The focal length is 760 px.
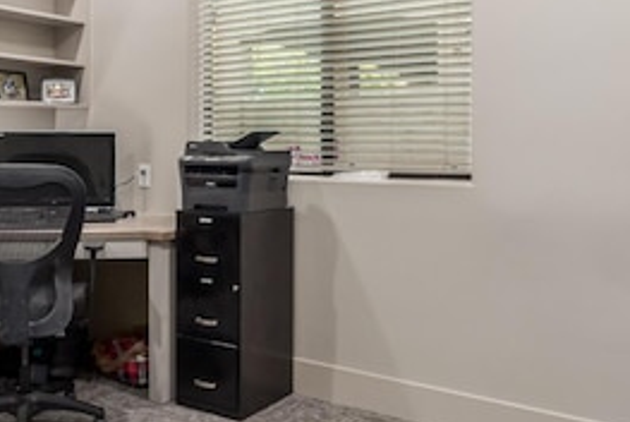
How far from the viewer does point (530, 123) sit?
3009 mm

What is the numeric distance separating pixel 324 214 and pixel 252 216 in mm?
391

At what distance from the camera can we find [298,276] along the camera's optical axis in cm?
357

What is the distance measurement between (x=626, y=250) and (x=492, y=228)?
460 mm

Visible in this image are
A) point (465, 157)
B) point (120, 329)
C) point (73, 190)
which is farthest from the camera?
point (120, 329)

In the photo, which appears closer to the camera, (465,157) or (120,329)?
(465,157)

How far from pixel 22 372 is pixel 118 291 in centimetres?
115

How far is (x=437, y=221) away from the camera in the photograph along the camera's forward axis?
10.6ft

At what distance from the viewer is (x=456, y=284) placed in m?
3.21

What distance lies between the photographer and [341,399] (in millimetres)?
3490

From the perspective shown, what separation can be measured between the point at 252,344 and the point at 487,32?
1587 millimetres

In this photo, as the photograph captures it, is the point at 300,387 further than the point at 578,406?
Yes

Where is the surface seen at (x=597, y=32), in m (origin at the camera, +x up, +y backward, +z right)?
(0.64, -2.86, 0.98)

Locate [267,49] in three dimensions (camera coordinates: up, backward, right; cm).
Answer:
(80, -368, -24)

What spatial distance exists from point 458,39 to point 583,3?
1.65 ft

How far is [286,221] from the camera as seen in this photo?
3482mm

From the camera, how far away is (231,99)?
381 cm

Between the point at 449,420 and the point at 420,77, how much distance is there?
140cm

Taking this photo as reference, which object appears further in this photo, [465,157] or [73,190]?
[465,157]

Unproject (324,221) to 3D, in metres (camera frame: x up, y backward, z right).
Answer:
(-0.04, -3.49, 0.03)

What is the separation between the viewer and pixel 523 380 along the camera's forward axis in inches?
123

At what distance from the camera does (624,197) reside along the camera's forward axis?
2874mm

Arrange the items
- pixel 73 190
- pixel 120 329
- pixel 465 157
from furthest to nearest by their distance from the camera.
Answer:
1. pixel 120 329
2. pixel 465 157
3. pixel 73 190
